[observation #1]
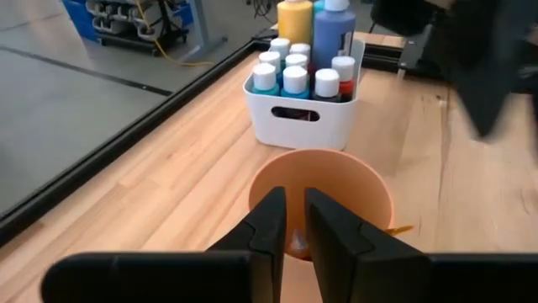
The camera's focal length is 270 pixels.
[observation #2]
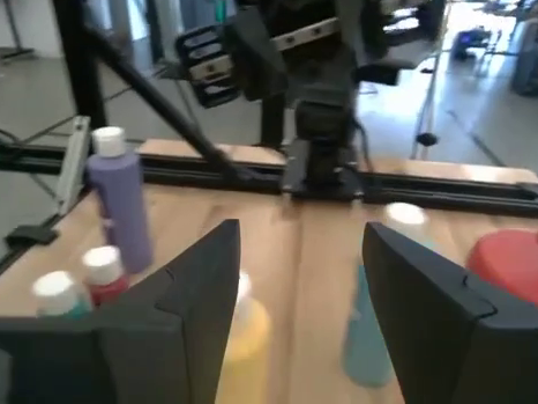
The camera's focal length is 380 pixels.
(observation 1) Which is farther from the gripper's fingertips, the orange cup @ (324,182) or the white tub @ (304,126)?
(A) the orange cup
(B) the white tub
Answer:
B
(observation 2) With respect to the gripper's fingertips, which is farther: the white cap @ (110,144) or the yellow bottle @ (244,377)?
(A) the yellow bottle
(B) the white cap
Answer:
B
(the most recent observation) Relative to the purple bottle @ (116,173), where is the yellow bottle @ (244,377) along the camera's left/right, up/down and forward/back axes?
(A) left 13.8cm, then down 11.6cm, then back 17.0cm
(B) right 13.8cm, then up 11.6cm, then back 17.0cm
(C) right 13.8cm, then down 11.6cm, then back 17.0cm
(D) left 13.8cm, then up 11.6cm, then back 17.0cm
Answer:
C
